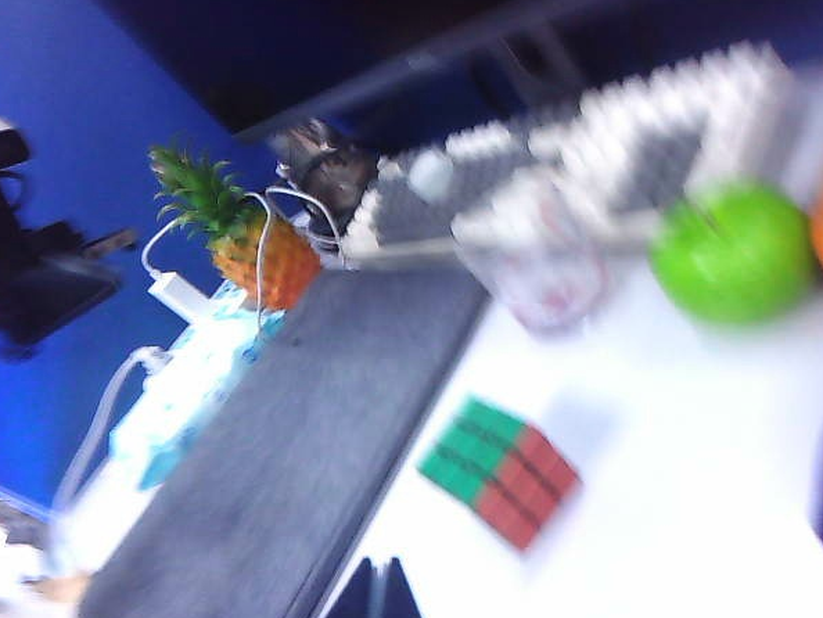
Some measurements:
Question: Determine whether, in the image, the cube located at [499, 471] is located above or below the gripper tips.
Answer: Above.

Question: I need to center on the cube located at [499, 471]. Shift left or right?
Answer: Right.

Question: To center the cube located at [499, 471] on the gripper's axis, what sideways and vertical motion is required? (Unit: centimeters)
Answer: Right by 3.7 centimeters / down by 15.4 centimeters.

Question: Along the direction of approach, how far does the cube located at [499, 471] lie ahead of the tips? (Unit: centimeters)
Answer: 17.6 centimeters.

